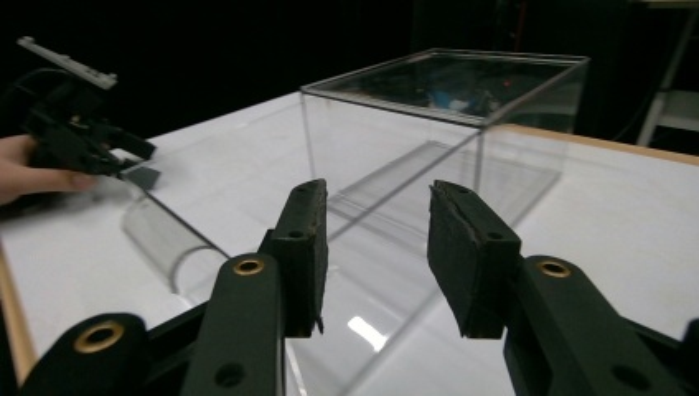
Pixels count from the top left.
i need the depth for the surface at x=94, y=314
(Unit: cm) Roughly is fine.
25 cm.
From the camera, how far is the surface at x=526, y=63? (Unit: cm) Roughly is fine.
32 cm.
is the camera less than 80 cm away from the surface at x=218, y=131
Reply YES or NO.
YES.
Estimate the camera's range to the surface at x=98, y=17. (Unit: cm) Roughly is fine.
69 cm.
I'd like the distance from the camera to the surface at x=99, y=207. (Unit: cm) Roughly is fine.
38 cm.
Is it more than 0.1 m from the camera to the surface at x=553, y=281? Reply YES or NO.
NO.
